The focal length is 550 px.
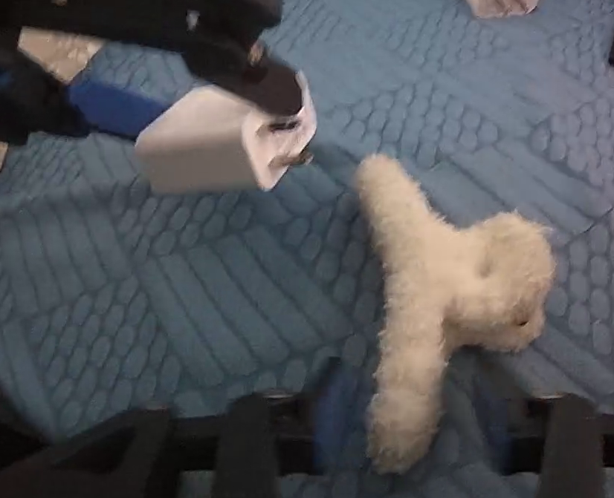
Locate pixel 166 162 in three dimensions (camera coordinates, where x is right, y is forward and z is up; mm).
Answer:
(-53, 198, 32)

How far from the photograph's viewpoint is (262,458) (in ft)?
0.246

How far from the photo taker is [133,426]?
0.085 metres

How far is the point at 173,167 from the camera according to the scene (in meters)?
0.199

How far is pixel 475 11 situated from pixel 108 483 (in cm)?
32.5

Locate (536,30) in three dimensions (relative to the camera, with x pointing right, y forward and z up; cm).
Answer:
(13.2, 29.0, 13.2)

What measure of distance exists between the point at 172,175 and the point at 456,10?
218 millimetres

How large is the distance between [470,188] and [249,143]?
0.105 m

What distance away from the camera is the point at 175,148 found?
191 millimetres

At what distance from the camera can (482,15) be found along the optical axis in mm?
305

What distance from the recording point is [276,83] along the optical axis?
0.177 meters

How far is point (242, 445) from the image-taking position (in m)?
0.078

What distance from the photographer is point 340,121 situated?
0.273 m

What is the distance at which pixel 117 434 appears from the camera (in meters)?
0.083

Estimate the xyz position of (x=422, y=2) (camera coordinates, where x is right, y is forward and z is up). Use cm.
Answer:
(7.0, 32.4, 15.9)
